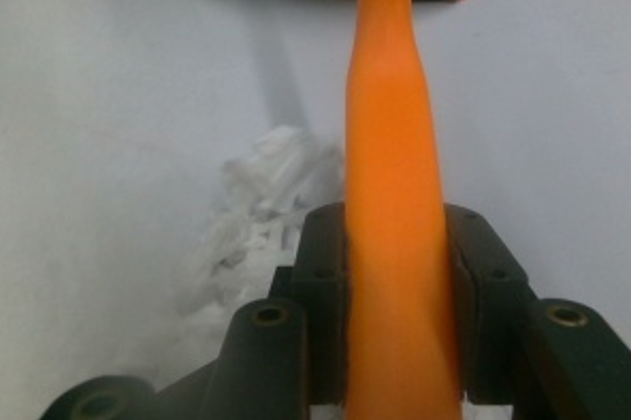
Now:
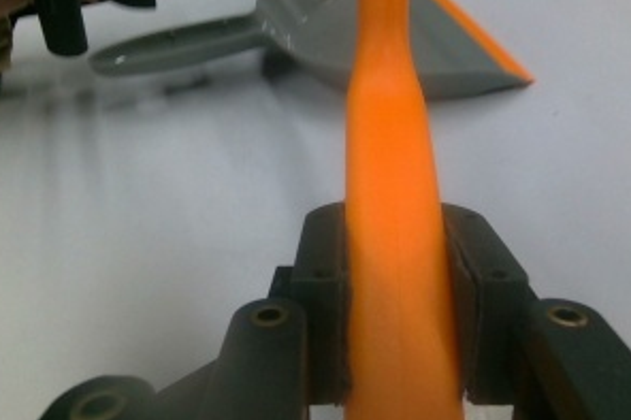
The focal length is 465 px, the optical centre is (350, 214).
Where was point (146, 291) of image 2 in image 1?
out of view
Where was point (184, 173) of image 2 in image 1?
[57, 35]
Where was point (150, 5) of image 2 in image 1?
moved
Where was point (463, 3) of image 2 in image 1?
out of view
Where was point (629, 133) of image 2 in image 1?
[546, 71]
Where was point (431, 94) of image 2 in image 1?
out of view
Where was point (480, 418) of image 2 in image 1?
hidden
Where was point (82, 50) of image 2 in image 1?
out of view
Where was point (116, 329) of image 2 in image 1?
out of view
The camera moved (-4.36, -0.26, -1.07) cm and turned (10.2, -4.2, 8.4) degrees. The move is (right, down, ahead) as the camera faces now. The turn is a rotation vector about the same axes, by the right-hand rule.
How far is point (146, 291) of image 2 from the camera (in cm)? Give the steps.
Match in image 1: out of view, so can't triangulate
Depth ≈ 21.5 cm
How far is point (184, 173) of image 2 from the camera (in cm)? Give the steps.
Match in image 1: (57, 35)
Lens distortion: small
Without the rotation = (57, 35) rotated by (-10.2, 4.2, -8.4) degrees = (98, 168)
Shift in x = 98 - 184 = -86 px
Pixels from centre = 98 - 350 = -252 px
Depth = (focal length × move right - pixels from centre × move ahead) / shift = (465 × (-4.36) - (-252) × (-1.07)) / (-86) = (-2027.4 - 269.64) / (-86) = -2297.04 / (-86) = 26.7 cm
